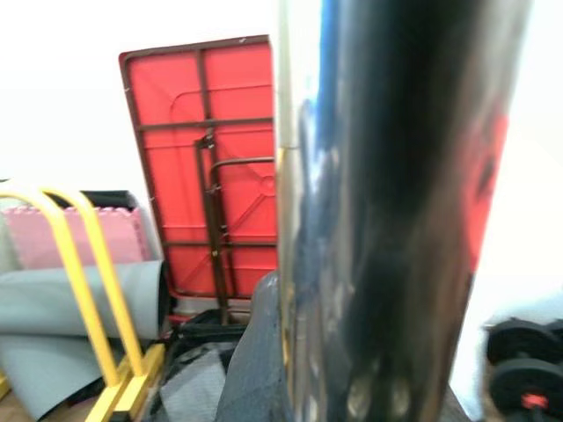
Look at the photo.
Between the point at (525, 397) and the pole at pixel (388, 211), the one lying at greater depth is the point at (525, 397).
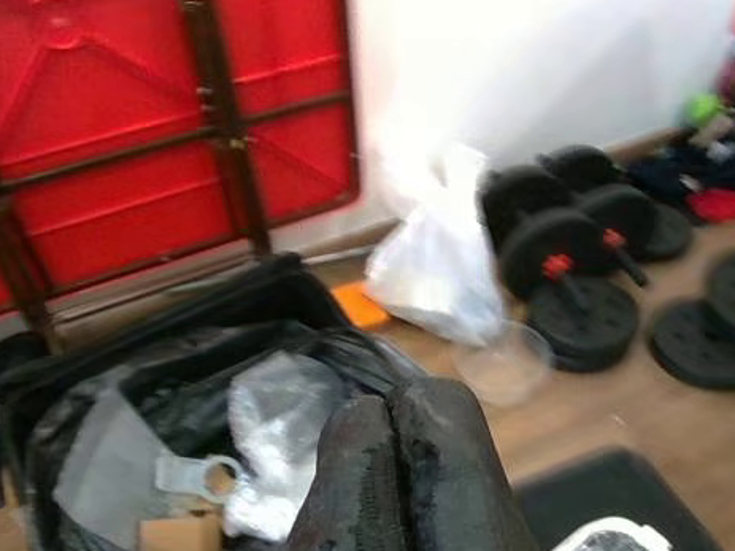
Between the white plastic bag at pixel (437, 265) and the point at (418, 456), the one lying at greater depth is the white plastic bag at pixel (437, 265).
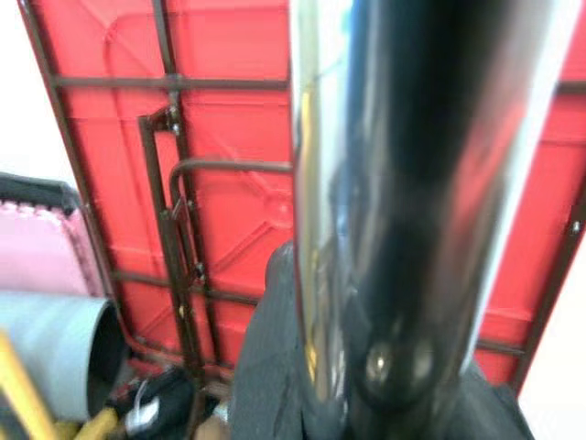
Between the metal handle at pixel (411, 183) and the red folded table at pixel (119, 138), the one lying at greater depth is the red folded table.
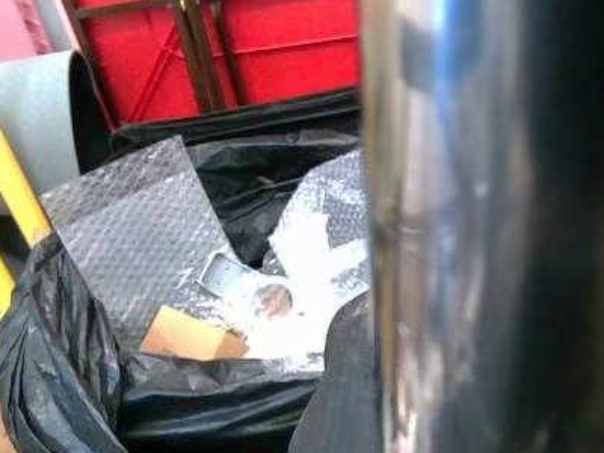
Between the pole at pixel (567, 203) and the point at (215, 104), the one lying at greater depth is the point at (215, 104).
